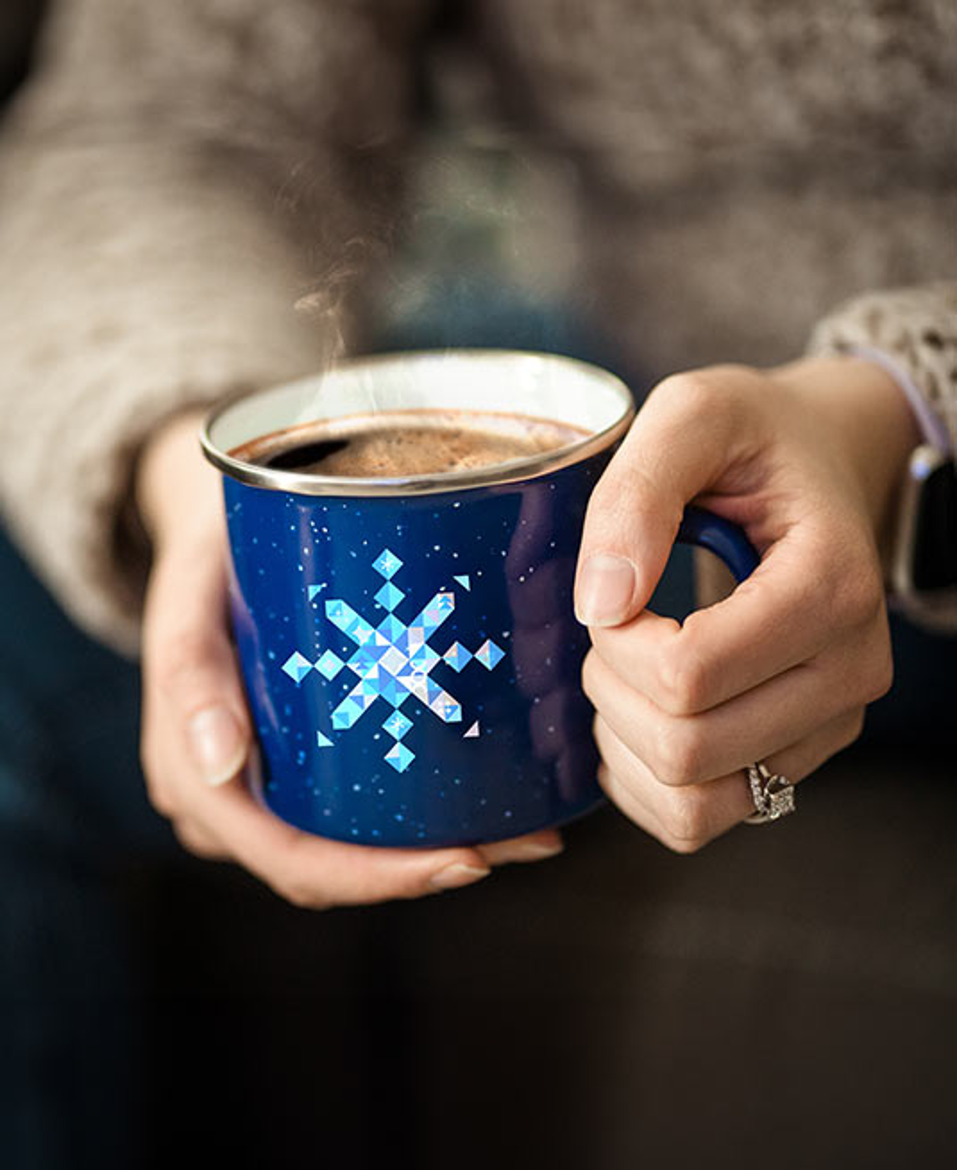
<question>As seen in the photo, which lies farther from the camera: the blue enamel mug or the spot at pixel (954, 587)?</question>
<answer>the spot at pixel (954, 587)</answer>
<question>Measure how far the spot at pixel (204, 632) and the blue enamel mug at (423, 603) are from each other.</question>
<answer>0.09m</answer>
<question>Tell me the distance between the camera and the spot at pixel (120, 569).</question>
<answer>0.50m</answer>
